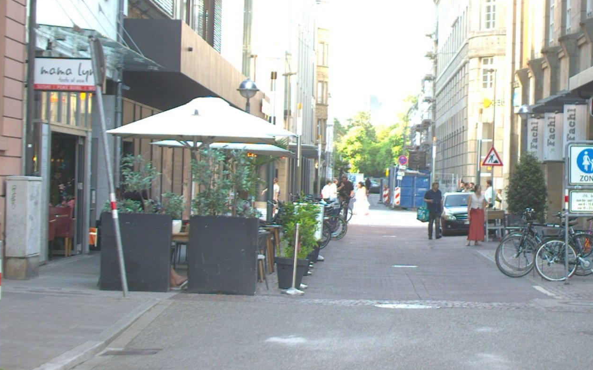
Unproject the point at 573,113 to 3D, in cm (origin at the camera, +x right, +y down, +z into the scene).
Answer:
(823, -213, 4795)

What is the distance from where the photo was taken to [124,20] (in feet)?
101

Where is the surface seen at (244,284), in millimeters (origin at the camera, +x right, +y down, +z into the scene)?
(-671, 1265, 20727)

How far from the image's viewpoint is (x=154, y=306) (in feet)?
61.4

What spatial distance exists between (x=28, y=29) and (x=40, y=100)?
130 centimetres

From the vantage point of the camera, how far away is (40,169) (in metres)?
23.2

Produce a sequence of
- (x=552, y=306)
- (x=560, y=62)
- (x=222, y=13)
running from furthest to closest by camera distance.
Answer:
(x=560, y=62)
(x=222, y=13)
(x=552, y=306)

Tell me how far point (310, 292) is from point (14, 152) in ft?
14.5

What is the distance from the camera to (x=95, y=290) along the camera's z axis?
20706 millimetres

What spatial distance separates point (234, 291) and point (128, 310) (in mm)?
2882

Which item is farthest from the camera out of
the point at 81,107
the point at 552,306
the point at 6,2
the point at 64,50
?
the point at 81,107

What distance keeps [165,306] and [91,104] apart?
9.89 m

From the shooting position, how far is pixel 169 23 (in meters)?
32.1

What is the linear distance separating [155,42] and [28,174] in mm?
9619

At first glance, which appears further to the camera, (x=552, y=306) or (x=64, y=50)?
(x=64, y=50)

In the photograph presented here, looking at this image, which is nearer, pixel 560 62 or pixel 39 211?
pixel 39 211

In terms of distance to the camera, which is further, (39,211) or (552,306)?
(39,211)

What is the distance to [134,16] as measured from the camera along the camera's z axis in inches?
1258

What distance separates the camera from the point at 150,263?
817 inches

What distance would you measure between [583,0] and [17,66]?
109 feet

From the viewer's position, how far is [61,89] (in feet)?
77.1

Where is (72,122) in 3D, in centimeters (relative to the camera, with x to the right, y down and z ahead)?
(-365, -101, 2635)

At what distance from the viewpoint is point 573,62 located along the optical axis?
52.5 metres
